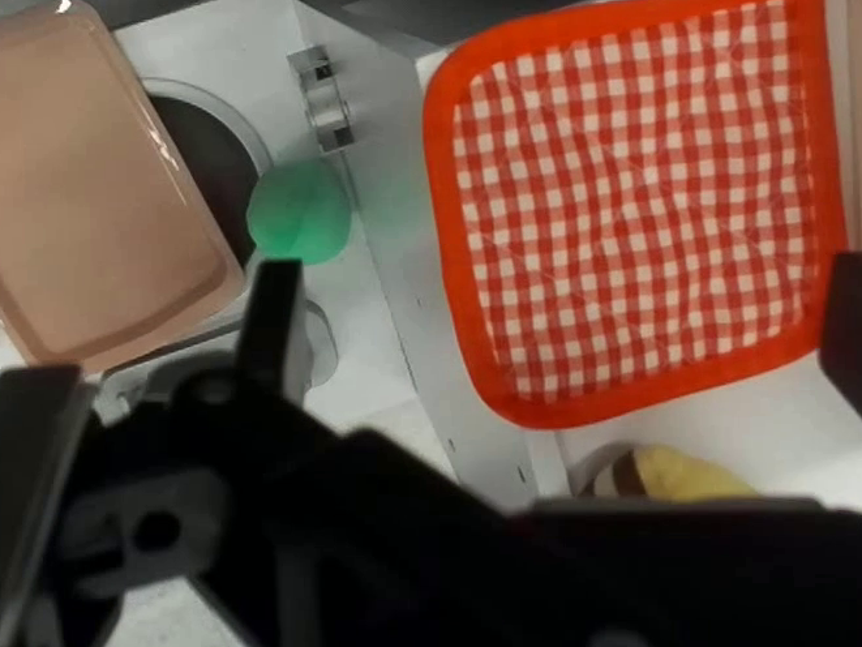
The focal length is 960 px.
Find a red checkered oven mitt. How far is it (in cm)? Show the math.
Position in the image: (631, 198)
Edge pixels: (435, 219), (832, 103)
Size in the image = sqrt((832 - 435)^2 + (219 - 103)^2) = 414 px
True size ≈ 10.6 cm
Distance = focal length * true size / size in the image = 960 * 10.6 / 414 = 24.6 cm
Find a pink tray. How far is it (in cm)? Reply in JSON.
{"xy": [60, 179], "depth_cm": 59.0}
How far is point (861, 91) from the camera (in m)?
0.25
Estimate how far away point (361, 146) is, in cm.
46.0
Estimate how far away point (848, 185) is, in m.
0.26
